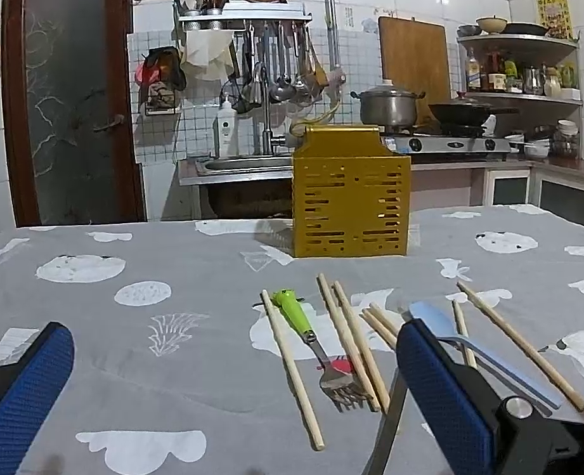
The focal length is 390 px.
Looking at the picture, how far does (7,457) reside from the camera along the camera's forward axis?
57mm

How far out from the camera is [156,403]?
9.17 inches

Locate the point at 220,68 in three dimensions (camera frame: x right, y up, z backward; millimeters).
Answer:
(-279, 696, -1492)

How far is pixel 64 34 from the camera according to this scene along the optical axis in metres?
1.368

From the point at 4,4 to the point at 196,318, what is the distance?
1881mm

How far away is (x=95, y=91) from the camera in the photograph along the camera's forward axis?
1488mm

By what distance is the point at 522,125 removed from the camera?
2.046 m

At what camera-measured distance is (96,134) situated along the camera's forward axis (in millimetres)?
1546

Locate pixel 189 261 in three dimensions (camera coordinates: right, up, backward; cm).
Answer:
(-12.8, -3.1, -48.2)

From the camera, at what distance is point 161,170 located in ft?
5.444

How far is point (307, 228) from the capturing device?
495mm

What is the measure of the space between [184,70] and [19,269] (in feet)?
4.162

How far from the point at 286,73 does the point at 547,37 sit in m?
1.466

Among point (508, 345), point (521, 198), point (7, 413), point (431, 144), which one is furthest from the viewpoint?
point (521, 198)

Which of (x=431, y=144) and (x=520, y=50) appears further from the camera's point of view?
(x=520, y=50)

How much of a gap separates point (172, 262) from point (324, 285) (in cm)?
19.9

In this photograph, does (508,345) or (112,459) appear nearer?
(112,459)

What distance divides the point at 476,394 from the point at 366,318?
0.276 meters

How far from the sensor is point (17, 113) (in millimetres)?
1393

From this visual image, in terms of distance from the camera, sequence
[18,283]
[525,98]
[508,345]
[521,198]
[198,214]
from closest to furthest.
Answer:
[508,345] < [18,283] < [198,214] < [521,198] < [525,98]

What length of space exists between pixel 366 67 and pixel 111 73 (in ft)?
3.979

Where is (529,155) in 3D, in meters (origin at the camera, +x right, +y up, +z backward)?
(1.160, 0.368, -1.604)
